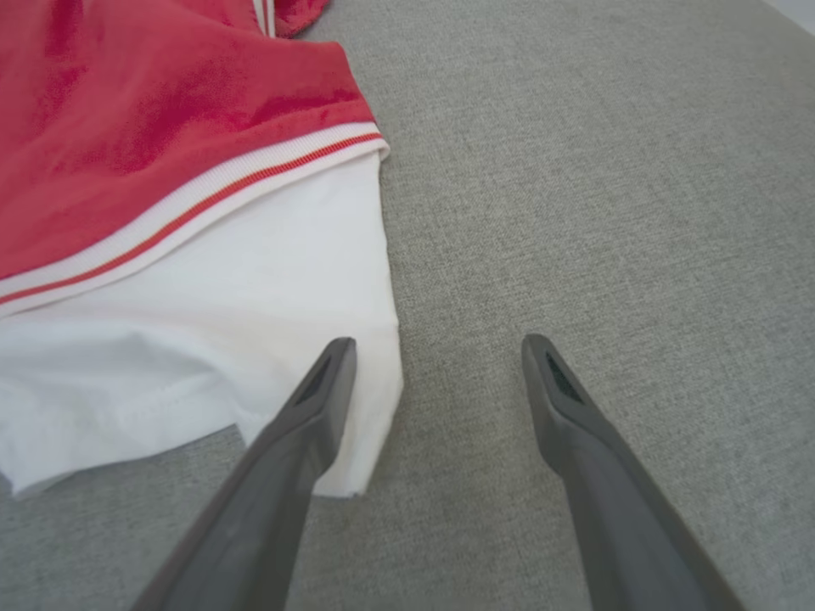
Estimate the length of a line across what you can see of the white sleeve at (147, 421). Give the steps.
True size: about 11.2 cm
Endpoints: (11, 485), (394, 306)
Apparent size = sqrt((394 - 11)^2 + (485 - 306)^2) = 423 px
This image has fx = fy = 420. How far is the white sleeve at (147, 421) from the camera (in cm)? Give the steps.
Distance = focal length * true size / apparent size = 420 * 11.2 / 423 = 11.1 cm
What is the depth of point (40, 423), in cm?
10.7
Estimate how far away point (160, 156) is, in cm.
14.3
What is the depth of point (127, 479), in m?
0.11
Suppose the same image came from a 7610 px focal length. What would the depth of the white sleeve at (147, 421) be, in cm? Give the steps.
Distance = focal length * true size / apparent size = 7610 * 11.2 / 423 = 201.5 cm
